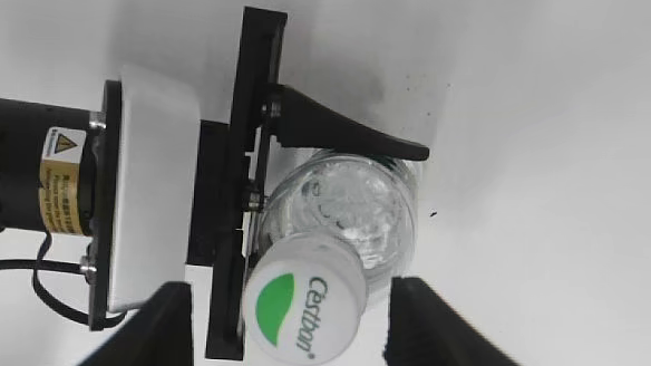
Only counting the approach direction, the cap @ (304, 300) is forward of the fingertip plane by 1.7 cm.
